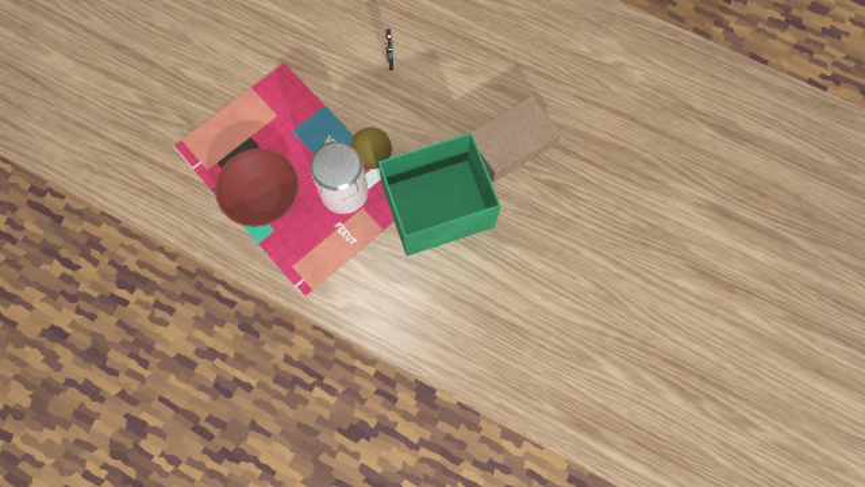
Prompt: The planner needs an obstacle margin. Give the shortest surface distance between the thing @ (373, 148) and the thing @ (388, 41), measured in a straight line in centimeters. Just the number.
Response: 12.4

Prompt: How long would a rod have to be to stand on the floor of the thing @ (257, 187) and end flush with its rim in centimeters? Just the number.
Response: 3.0

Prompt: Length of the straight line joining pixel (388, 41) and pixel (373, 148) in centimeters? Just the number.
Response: 17.7

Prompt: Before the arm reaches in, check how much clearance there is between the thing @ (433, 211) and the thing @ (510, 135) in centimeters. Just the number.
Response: 1.1

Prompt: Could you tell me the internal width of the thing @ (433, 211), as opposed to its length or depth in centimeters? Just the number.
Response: 11.5

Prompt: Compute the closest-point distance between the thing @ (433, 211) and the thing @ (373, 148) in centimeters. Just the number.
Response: 2.0

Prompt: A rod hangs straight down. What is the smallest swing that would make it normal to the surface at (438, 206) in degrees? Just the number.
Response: 0

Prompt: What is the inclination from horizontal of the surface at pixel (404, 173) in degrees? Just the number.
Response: 89

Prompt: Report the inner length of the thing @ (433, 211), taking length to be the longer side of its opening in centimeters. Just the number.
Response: 13.7

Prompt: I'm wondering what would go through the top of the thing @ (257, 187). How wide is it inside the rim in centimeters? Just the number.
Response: 12.1

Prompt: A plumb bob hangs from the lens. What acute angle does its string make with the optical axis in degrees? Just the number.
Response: 17

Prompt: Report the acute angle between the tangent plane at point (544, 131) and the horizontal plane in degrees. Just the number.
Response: 0

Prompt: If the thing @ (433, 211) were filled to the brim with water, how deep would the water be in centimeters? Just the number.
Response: 9.4

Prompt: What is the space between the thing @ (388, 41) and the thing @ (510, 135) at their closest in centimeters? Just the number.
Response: 17.7

